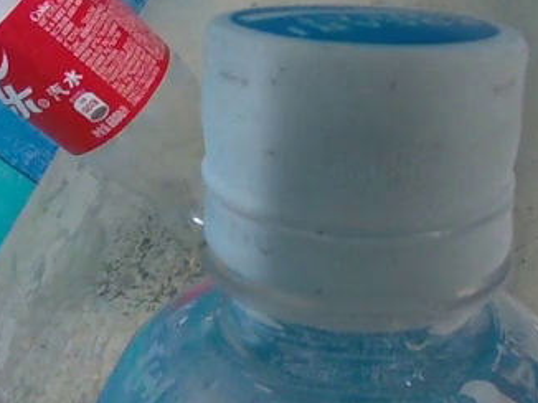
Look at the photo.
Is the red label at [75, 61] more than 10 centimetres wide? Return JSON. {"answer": false}
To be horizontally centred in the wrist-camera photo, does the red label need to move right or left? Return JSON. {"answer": "right"}
